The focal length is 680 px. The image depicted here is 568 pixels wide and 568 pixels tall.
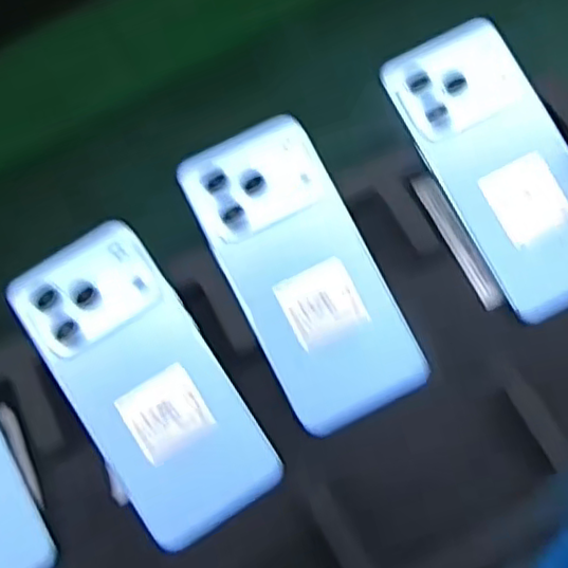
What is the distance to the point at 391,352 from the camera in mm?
367

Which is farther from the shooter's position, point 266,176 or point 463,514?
point 266,176

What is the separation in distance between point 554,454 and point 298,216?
181 millimetres

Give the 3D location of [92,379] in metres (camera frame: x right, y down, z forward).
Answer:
(-0.101, 0.050, 0.365)

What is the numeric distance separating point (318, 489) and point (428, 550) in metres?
0.059

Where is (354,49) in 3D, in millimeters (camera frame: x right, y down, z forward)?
(62, -203, 586)

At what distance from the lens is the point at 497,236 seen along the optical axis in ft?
1.231

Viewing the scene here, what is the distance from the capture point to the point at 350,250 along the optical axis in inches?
14.84

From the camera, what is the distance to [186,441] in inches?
14.15

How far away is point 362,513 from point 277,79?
0.390 meters

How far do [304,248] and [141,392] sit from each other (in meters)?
0.117

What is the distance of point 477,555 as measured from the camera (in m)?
0.323

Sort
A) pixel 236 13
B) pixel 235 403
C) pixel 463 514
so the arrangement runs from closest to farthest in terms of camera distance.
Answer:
pixel 463 514, pixel 235 403, pixel 236 13

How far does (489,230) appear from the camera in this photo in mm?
377

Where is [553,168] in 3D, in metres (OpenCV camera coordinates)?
(0.152, -0.065, 0.380)

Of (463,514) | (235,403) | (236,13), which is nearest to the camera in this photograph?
(463,514)

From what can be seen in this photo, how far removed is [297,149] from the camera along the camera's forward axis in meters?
0.382

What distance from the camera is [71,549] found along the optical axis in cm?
35.8

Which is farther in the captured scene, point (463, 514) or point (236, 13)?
point (236, 13)

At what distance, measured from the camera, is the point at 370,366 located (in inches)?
14.41

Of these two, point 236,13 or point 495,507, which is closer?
point 495,507

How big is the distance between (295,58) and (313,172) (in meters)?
0.246

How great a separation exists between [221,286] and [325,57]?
0.298m
